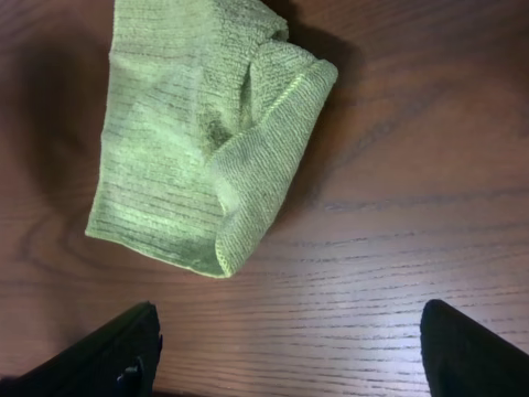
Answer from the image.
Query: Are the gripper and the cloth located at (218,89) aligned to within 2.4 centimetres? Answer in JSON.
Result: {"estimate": false}
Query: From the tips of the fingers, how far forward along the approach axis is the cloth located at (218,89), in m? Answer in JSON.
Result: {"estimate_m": 0.155}
